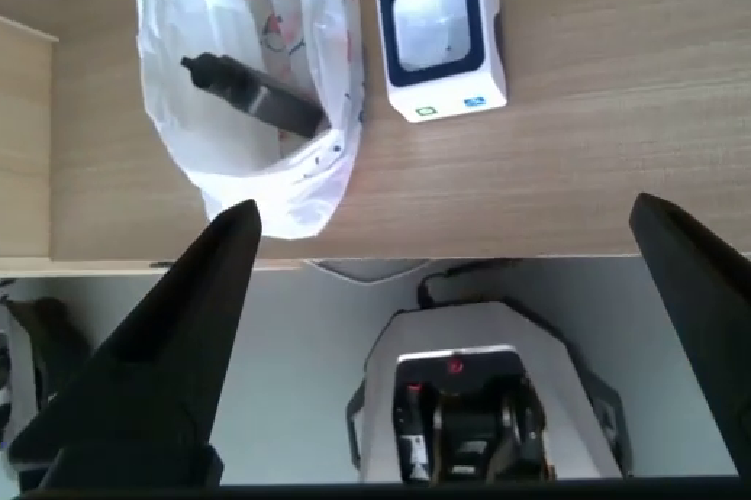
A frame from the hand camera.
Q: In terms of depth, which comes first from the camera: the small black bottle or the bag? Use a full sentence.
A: Looking at the small black bottle and the bag, what sits nearer the lens is the small black bottle.
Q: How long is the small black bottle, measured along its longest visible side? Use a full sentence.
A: Measured along its longest side, the small black bottle is about 141 mm.
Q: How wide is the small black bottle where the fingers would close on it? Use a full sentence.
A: The real width of the small black bottle is roughly 38 mm.
